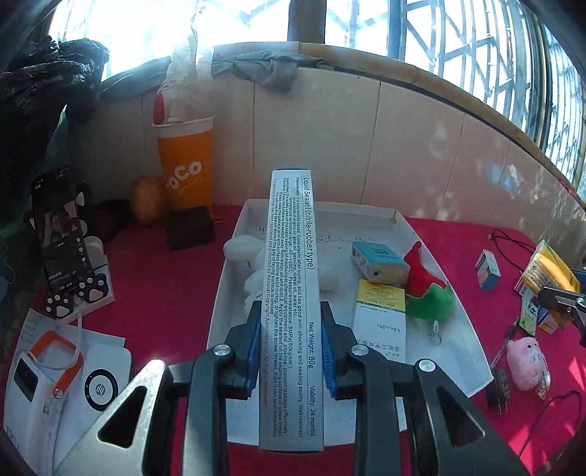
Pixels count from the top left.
In the depth comparison of pixel <299, 429> and pixel <188, 111>, the closer one is pixel <299, 429>.
Pixel <235, 76> is at a depth of 10.1 inches.
The estimated distance from pixel <299, 429> to pixel <195, 97> is 12.1 inches.
When pixel <209, 227> and pixel <478, 230> are compared by distance to the camera, the closer is pixel <209, 227>.
Pixel <373, 339> sits 7.2 inches from the camera.
Taking depth into account, pixel <478, 230> and pixel <235, 76> are 23.7 inches apart.
From where the picture was taken, pixel <195, 97> is about 8.0 inches away.
The direct distance between pixel <209, 227> and pixel <188, 111> works out to 6.2 inches.
